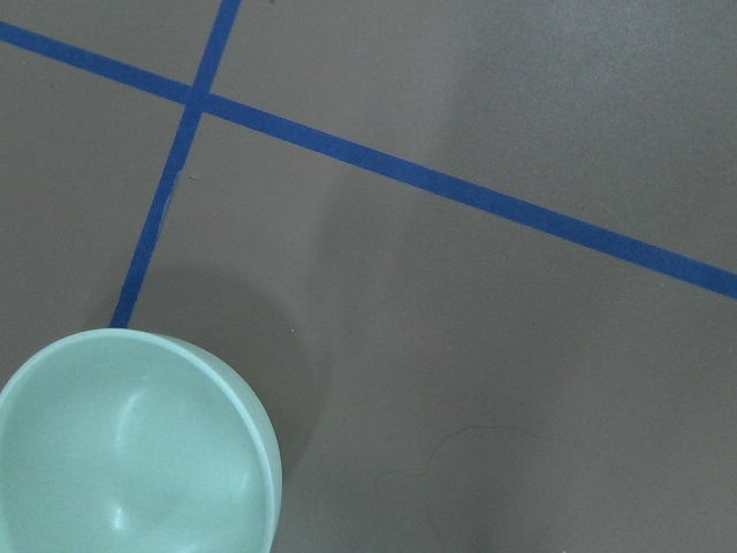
Is it the case that point (417, 295) lies farther from the camera than point (259, 436)?

yes

As seen in the photo, which lies farther from the camera: point (234, 298) or point (673, 90)?

point (234, 298)

Range to point (491, 207), in centimeters?

24.2

